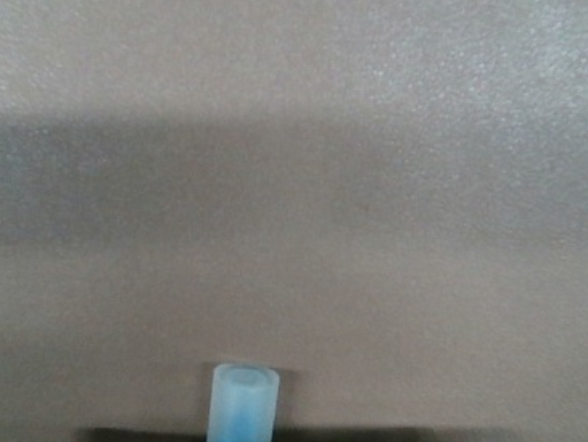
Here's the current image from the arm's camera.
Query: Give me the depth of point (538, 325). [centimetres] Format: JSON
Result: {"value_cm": 15}
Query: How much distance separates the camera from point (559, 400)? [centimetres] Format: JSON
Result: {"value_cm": 15}
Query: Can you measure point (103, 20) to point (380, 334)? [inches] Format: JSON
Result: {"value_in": 4}
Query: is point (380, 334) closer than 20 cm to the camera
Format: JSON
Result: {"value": true}
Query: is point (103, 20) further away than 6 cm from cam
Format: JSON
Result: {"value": true}
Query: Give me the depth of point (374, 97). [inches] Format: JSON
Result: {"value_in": 5}
